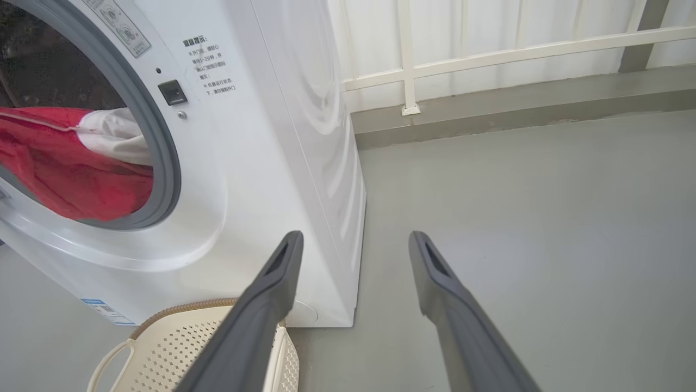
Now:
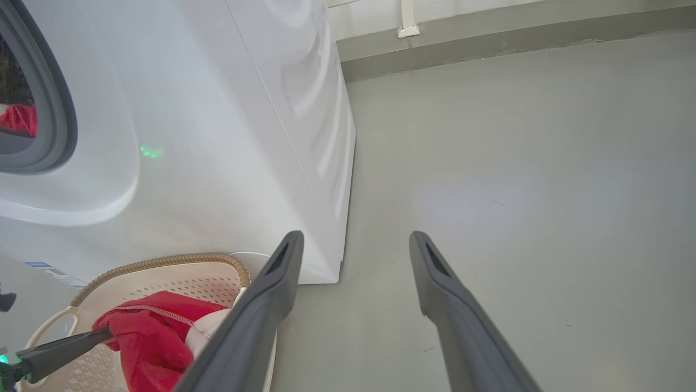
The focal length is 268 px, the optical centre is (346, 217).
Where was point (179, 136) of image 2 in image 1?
[256, 215]
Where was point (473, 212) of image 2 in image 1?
[467, 267]
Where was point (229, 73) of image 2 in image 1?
[298, 180]
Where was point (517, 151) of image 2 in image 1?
[503, 215]
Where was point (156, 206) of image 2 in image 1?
[221, 259]
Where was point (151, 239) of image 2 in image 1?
[207, 284]
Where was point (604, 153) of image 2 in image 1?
[577, 219]
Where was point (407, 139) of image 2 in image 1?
[410, 202]
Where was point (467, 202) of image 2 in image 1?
[462, 259]
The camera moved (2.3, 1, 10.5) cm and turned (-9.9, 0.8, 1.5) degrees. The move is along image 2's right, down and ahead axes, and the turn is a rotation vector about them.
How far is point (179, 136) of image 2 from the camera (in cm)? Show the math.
In image 1: (256, 215)
Lens distortion: small
Corrected for the turn = (256, 215) rotated by (9.9, -0.8, -1.5) degrees = (250, 171)
Disparity in x = 250 - 179 = 71 px
Pixels from centre = 250 - 346 = -96 px
Depth = (focal length * move right - pixels from centre * move ahead) / disparity = (268 * 2.3 - (-96) * 10.5) / 71 = (616.4 - (-1008)) / 71 = 1624.4 / 71 = 22.9 cm
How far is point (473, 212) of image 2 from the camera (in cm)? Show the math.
In image 1: (467, 267)
Lens distortion: small
Corrected for the turn = (467, 267) rotated by (9.9, -0.8, -1.5) degrees = (461, 217)
Disparity in x = 461 - 473 = -12 px
Pixels from centre = 461 - 346 = 115 px
Depth = (focal length * move right - pixels from centre * move ahead) / disparity = (268 * 2.3 - 115 * 10.5) / (-12) = (616.4 - 1207.5) / (-12) = -591.1 / (-12) = 49.3 cm
